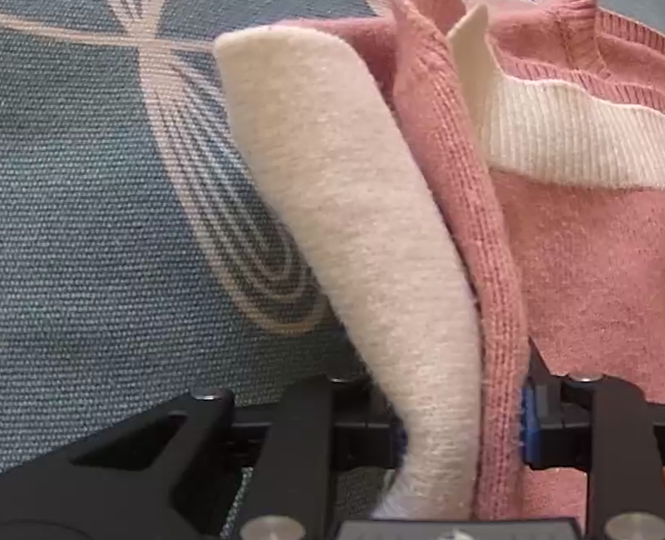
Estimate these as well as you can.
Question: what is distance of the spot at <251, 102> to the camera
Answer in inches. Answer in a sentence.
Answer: The range from the camera to the spot at <251, 102> is 4.4 inches.

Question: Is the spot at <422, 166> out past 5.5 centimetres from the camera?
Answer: yes

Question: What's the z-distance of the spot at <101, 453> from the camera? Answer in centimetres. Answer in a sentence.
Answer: Measured from the camera, the spot at <101, 453> is 8.7 centimetres away.

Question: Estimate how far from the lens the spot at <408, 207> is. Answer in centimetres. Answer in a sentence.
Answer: The distance from the camera to the spot at <408, 207> is 11.5 centimetres.

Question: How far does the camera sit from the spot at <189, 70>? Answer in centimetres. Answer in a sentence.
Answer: Relative to the camera, the spot at <189, 70> sits at a depth of 15.2 centimetres.

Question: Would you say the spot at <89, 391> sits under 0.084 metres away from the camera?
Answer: no

